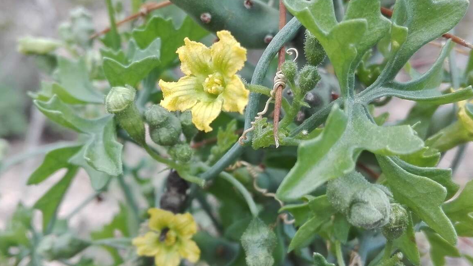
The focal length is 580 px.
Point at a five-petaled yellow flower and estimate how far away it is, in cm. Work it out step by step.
Pixel: (208, 80)
Edge pixels: (192, 122), (233, 36)
Size in the image = √((233 - 192)² + (122 - 36)²) = 95 px
True size ≈ 2.2 cm
Depth = focal length · true size / size in the image = 580 · 2.2 / 95 = 13.4 cm
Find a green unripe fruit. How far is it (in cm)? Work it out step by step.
Pixel: (359, 200)
Edge pixels: (328, 181), (387, 219)
Size in the image = √((387 - 328)² + (219 - 181)²) = 70 px
True size ≈ 1.4 cm
Depth = focal length · true size / size in the image = 580 · 1.4 / 70 = 11.6 cm
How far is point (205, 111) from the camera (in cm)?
13.0
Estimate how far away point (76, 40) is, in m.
0.195
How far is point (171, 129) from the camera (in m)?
0.141
